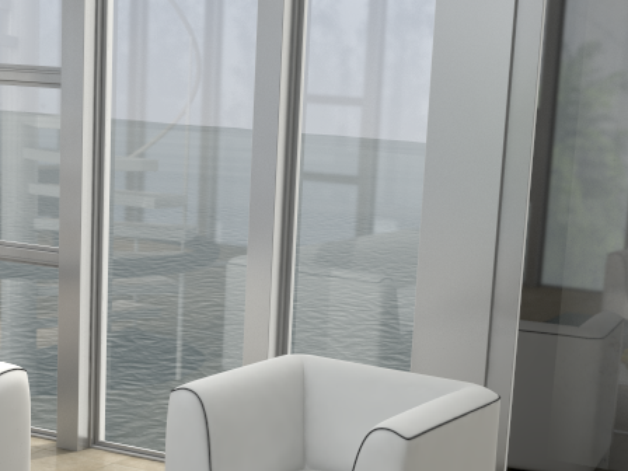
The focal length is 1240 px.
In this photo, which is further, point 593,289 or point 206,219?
point 206,219

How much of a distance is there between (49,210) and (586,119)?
7.97 ft

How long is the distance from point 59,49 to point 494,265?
215 cm

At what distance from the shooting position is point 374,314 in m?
4.86

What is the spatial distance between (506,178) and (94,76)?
187 centimetres

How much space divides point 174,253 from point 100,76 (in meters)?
0.80

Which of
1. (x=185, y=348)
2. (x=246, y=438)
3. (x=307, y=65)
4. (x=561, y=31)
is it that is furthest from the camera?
(x=185, y=348)

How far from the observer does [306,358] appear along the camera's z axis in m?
4.19

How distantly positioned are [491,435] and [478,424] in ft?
0.40

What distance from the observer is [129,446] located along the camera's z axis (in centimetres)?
543

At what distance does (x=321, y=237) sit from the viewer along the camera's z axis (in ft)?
16.2

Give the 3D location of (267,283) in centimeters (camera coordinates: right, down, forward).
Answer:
(-18, 19, 493)

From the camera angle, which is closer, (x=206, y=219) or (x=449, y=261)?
(x=449, y=261)

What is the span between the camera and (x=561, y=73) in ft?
14.3

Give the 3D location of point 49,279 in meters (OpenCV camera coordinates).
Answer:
(-1.16, 0.20, 5.56)

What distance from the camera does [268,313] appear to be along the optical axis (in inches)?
194

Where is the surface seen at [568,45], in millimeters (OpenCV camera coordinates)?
(887, -659, 4354)

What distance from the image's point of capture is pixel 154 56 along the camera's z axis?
5.23m

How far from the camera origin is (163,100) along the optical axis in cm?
522

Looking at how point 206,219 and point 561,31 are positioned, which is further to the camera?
point 206,219

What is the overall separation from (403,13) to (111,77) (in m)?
1.34

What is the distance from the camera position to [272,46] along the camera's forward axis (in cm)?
485

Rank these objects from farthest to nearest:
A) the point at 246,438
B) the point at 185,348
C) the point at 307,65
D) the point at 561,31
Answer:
the point at 185,348 → the point at 307,65 → the point at 561,31 → the point at 246,438
